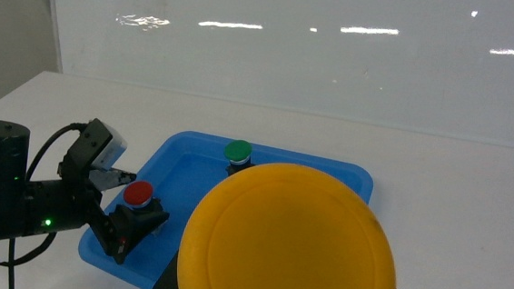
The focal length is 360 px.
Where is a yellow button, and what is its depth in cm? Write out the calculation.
Location: (287, 261)
Endpoints: (177, 259), (393, 259)
Size in pixels = 393 - 177 = 216 px
Real size ~ 4.0 cm
Distance = focal length * real size / size in pixels = 360 * 4.0 / 216 = 6.7 cm
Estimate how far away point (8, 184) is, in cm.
29.9
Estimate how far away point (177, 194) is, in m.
0.55
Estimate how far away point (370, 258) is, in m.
0.07
